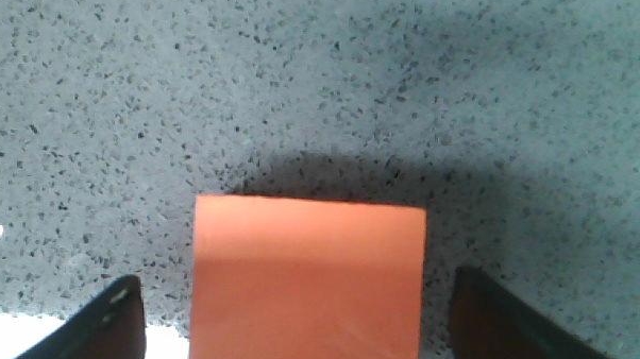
1. Before grasping the orange block at (305,313), what lateral and vertical alignment move is needed?
0.1 centimetres to the left; 1.0 centimetres down
2. How much farther forward along the tool axis is the orange block at (305,313) than the fingertips?
a. 2.5 centimetres
b. 1.3 centimetres
c. 5.0 centimetres
b
